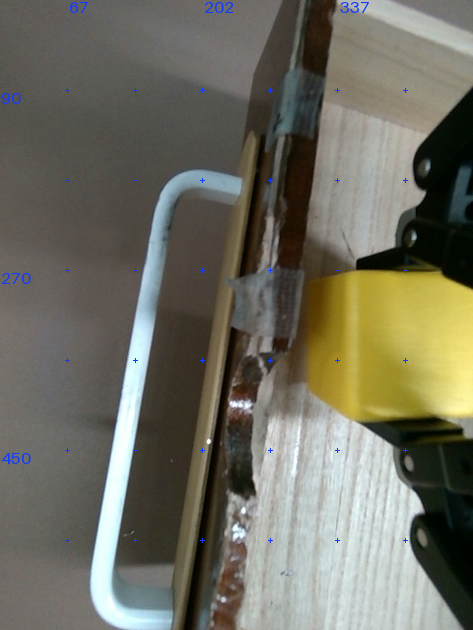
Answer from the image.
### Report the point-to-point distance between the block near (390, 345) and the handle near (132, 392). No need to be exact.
4 inches.

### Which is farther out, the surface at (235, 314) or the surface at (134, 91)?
The surface at (134, 91).

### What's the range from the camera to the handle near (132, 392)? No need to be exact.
5 inches.

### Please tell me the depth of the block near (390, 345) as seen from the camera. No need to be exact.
5 inches.

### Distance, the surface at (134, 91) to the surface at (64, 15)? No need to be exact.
3 inches.

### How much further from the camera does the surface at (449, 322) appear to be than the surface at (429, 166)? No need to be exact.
1 inch.

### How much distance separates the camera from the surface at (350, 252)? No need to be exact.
7 inches.

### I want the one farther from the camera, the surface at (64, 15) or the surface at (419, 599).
The surface at (64, 15).

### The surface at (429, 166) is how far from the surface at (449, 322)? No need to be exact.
2 inches.

